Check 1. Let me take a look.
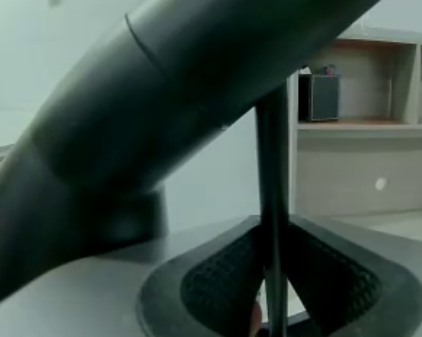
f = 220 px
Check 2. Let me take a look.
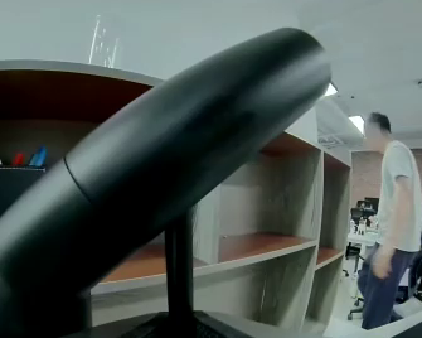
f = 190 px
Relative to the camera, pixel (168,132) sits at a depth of 0.068 m.
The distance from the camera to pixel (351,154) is 0.583 m.
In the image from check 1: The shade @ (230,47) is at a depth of 0.060 m.
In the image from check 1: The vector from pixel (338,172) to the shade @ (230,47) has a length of 0.667 m.
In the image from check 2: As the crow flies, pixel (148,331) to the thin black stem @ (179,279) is 0.029 m.
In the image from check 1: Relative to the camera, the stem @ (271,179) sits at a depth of 0.095 m.
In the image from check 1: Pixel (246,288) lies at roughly 0.105 m from the camera.
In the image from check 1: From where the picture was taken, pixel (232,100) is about 0.072 m away.
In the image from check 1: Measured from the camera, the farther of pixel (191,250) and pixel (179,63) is pixel (191,250).
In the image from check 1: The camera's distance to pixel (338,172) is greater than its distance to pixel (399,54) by 0.224 m.
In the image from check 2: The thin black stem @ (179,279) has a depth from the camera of 0.081 m.
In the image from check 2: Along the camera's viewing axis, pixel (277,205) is 0.491 m out.
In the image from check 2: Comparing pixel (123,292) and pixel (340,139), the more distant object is pixel (340,139).
